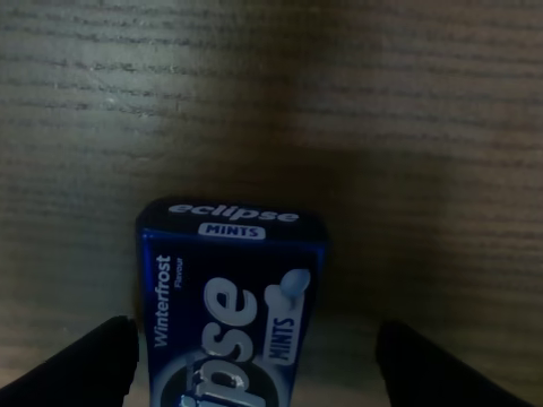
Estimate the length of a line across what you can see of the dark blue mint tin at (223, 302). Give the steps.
Real size ~ 3.5 cm
Edges: (144, 302), (313, 302)
Apparent size = 313 - 144 = 169 px
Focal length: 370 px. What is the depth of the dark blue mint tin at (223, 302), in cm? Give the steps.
Depth = focal length * real size / apparent size = 370 * 3.5 / 169 = 7.7 cm
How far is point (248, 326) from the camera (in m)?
0.078
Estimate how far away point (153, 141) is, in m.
0.087
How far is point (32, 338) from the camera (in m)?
0.103
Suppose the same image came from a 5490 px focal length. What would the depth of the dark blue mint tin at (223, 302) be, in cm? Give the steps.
Depth = focal length * real size / apparent size = 5490 * 3.5 / 169 = 113.7 cm
